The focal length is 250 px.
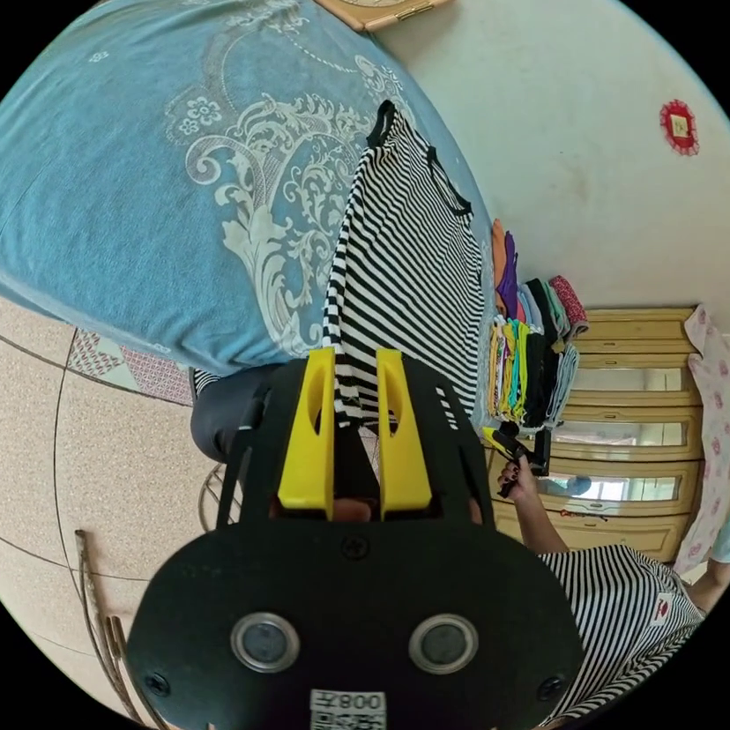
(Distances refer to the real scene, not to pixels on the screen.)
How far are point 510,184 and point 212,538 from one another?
188.1 cm

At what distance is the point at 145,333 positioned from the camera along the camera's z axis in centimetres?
21.5

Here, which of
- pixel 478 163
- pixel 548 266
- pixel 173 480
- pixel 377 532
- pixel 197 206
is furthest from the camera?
pixel 548 266

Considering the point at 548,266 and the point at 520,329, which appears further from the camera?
the point at 548,266

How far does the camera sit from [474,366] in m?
0.975

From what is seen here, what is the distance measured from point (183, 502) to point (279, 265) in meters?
1.147

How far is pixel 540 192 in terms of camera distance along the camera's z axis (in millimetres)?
1126

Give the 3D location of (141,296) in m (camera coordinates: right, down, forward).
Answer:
(-0.231, -0.070, 0.186)

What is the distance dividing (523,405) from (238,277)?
135.2 cm

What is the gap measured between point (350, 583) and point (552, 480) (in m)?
2.958

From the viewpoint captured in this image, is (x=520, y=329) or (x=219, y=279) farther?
(x=520, y=329)

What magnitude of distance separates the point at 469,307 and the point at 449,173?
2.024 feet

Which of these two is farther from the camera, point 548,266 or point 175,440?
point 548,266

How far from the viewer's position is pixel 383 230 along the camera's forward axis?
0.486 m

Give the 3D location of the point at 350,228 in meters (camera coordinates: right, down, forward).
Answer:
(-0.025, -0.247, 0.409)

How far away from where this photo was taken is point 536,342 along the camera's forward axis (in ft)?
3.779

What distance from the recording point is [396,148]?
0.524 meters

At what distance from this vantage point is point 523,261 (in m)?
1.779

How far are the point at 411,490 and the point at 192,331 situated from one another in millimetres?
287

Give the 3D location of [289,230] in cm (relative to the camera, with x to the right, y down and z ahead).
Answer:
(-10.8, -19.5, 31.7)

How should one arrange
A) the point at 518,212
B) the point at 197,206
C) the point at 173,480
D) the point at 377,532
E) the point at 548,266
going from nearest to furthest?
the point at 377,532, the point at 197,206, the point at 173,480, the point at 518,212, the point at 548,266

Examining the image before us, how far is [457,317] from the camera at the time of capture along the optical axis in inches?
32.13

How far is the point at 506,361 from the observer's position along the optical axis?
1220 millimetres
